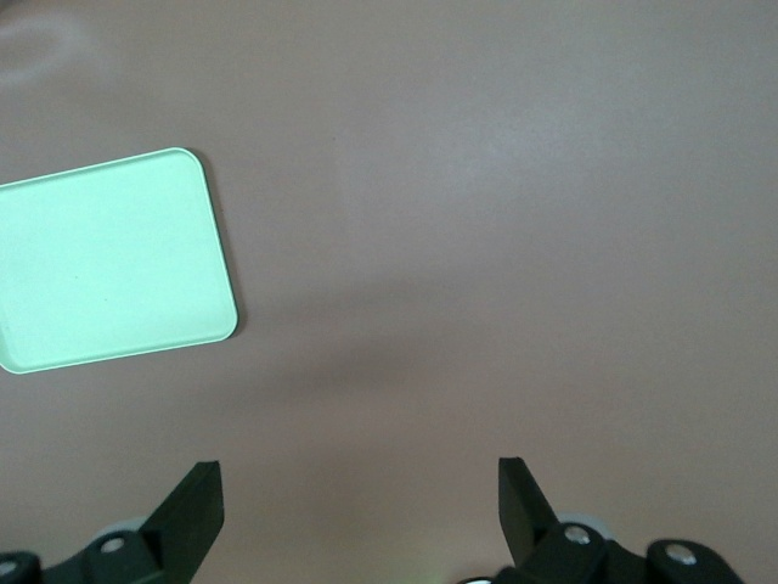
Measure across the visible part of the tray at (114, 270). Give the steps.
True size ≈ 26.7 cm
Opposite edges: (90, 166), (121, 355)
Size in pixels = √((121 − 90)² + (355 − 166)²) = 192 px
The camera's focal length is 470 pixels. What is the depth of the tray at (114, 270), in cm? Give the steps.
Distance = focal length × true size / size in pixels = 470 × 26.7 / 192 = 65.4 cm
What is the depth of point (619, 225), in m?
0.591
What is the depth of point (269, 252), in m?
0.637
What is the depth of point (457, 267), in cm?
61.8
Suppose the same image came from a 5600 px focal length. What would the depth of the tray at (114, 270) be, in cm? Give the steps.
Distance = focal length × true size / size in pixels = 5600 × 26.7 / 192 = 778.8 cm
